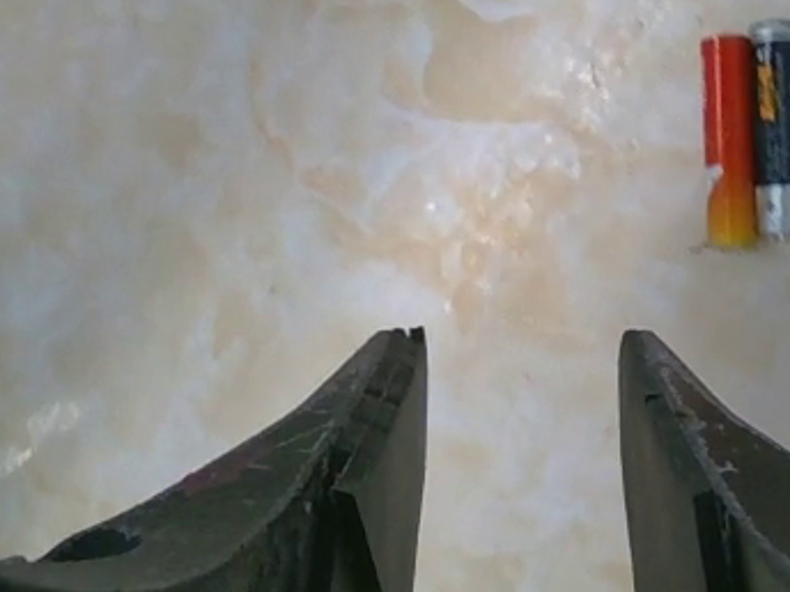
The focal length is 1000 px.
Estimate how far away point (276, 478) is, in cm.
8.9
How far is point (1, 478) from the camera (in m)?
0.309
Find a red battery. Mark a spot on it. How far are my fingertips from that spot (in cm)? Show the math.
Where the fingertips would meet: pixel (515, 352), depth: about 14.9 cm
Red battery: pixel (726, 49), depth: about 19.7 cm
Forward = object depth - fingertip depth = 19.7 - 14.9 = 4.8 cm
Right of the fingertips: about 4.0 cm
Down from the fingertips: about -5.3 cm
Total distance = sqrt(forward^2 + right^2 + down^2) = sqrt(4.8^2 + 4.0^2 + (-5.3)^2) = 8.2 cm
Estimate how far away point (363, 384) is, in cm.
11.7
